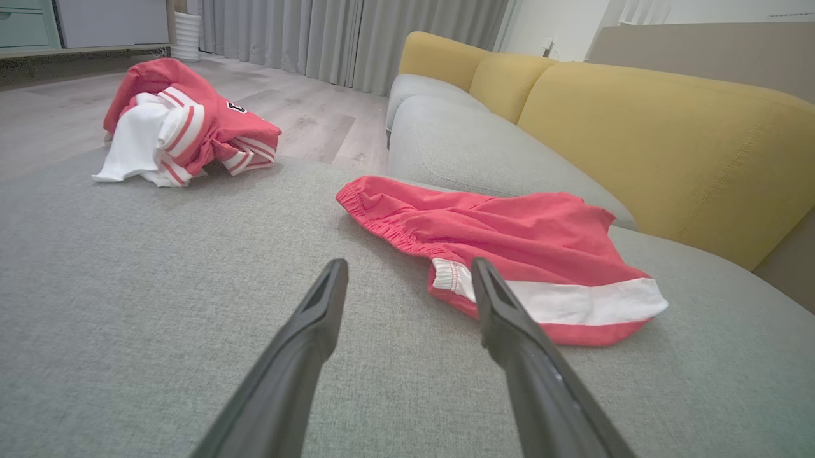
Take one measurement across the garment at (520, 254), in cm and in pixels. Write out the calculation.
Real span ≈ 29.2 cm
Edge pixels: (337, 199), (665, 299)
Span in pixels = sqrt((665 - 337)^2 + (299 - 199)^2) = 343 px
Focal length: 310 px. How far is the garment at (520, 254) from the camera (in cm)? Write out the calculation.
Depth = focal length * real span / span in pixels = 310 * 29.2 / 343 = 26.4 cm
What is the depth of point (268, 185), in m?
0.332
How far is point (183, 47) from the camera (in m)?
2.470
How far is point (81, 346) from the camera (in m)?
0.154
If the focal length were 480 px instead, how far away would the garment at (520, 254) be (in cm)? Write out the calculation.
Depth = focal length * real span / span in pixels = 480 * 29.2 / 343 = 40.9 cm
